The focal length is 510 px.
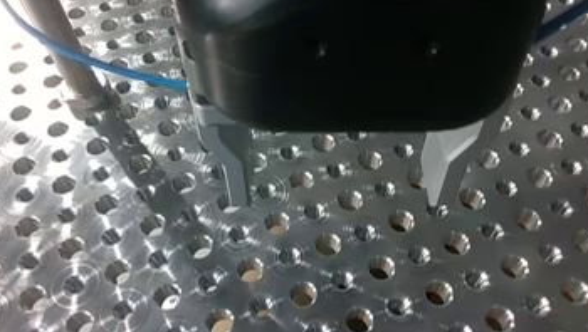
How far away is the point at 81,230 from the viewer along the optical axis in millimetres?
185

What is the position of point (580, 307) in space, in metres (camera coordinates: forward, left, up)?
(0.163, -0.093, -0.046)

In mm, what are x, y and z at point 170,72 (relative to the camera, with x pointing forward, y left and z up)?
(227, 54, 41)

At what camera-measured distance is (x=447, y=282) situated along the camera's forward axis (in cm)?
16.9

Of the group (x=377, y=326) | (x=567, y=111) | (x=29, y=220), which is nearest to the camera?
(x=377, y=326)

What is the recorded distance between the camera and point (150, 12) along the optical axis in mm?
251

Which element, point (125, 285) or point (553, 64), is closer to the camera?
point (125, 285)

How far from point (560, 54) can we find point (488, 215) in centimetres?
9.5

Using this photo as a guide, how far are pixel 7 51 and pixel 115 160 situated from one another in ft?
0.286

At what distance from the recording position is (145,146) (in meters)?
0.205

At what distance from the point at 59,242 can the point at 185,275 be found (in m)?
0.048

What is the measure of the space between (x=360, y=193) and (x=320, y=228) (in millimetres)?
21

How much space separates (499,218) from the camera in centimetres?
18.2

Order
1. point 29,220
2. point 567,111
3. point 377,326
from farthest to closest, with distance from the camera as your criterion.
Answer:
point 567,111 → point 29,220 → point 377,326

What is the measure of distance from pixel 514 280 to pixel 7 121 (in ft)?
0.674

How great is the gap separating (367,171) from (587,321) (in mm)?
88

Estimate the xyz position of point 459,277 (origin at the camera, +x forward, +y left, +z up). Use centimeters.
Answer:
(17.0, -5.6, -3.8)

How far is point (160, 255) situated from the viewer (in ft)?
0.584

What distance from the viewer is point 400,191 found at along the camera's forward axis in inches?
7.46

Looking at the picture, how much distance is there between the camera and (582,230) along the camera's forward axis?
0.587 feet

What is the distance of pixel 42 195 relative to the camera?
0.193m

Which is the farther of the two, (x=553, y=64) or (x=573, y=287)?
(x=553, y=64)

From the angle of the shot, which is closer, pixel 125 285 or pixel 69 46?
pixel 125 285
